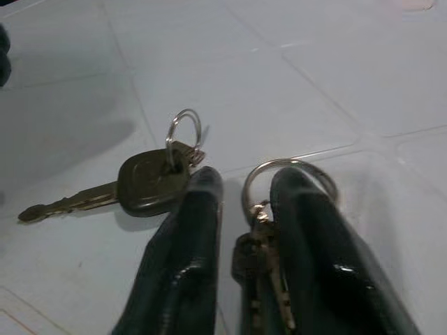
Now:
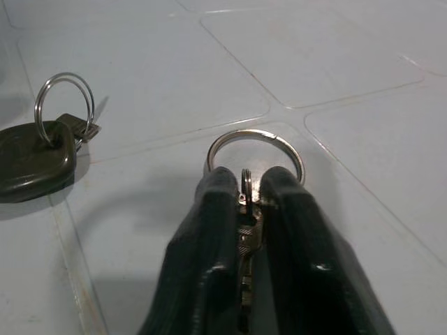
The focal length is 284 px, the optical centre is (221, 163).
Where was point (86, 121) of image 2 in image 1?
[194, 148]
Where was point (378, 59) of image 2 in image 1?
out of view
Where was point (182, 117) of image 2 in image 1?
[276, 145]
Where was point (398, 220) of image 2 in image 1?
out of view
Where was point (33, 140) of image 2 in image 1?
[160, 165]
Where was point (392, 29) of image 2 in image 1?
out of view
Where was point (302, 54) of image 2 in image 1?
[386, 83]
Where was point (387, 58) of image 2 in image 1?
out of view
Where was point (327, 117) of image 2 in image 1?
[419, 147]
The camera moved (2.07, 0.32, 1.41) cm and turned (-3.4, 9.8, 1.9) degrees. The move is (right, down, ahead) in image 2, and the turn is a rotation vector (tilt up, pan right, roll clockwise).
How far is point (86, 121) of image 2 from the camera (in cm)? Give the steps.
In image 1: (194, 148)
Lens distortion: small
With the camera's turn undone = (194, 148) rotated by (3.4, -9.8, -1.9) degrees = (143, 132)
Shift in x = 143 − 86 = 57 px
Pixels from centre = 143 − 221 = -78 px
Depth = (focal length × move right − pixels from centre × move ahead) ÷ shift = (284 × 2.07 − (-78) × 1.41) ÷ 57 = (587.88 − (-109.98)) ÷ 57 = 697.86 ÷ 57 = 12.2 cm
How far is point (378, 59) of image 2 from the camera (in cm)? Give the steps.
In image 1: out of view, so can't triangulate
Estimated depth ≈ 18.3 cm
